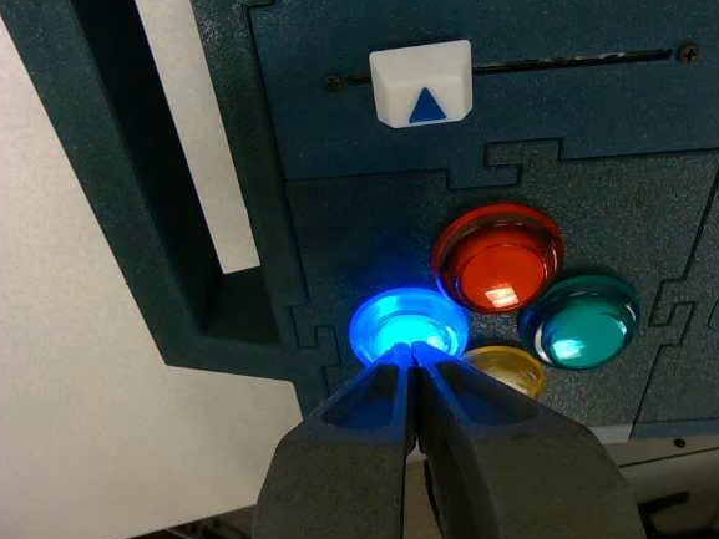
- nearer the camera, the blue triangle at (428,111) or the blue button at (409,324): blue triangle
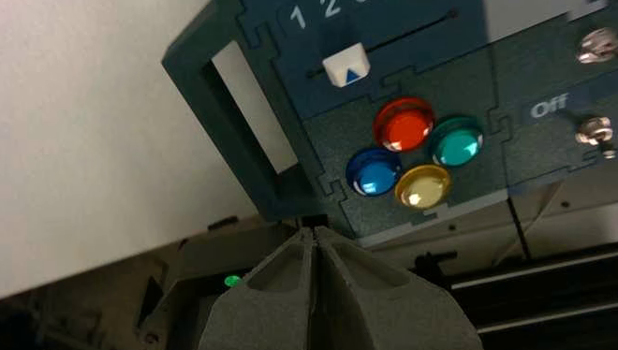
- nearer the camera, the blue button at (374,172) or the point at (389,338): point at (389,338)
